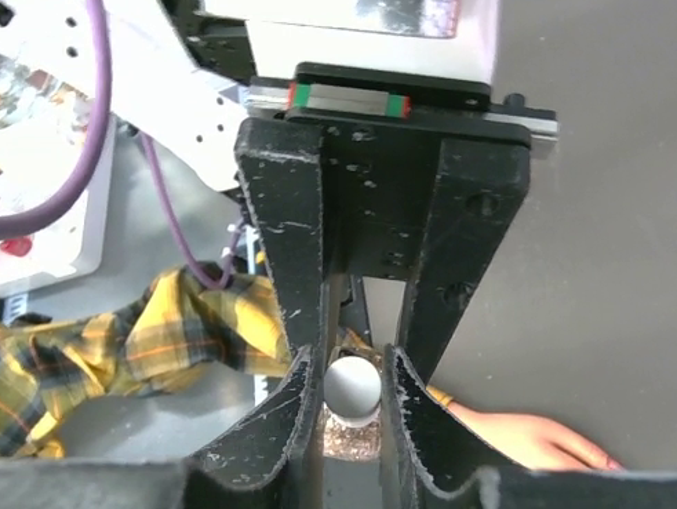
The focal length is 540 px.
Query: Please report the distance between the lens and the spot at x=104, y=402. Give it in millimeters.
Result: 620 millimeters.
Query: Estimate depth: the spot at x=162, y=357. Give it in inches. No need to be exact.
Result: 20 inches.
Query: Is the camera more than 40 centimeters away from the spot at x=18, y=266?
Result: Yes.
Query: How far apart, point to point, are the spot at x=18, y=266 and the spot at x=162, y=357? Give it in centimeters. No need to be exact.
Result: 33 centimeters.
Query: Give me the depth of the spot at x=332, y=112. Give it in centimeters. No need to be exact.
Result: 13 centimeters.
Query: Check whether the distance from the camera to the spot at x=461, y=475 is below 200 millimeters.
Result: Yes.
